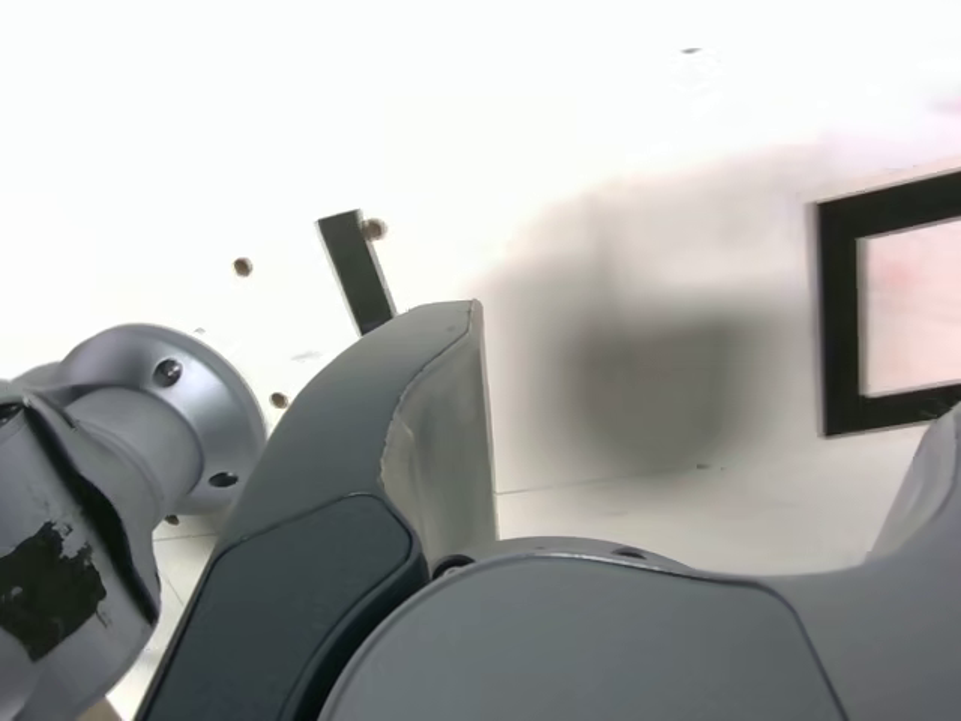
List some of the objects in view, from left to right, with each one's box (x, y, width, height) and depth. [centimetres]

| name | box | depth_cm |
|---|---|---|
| black strip | [29, 407, 130, 219] | 21.8 |
| black strip | [317, 210, 76, 125] | 25.1 |
| black square frame | [814, 171, 147, 265] | 21.9 |

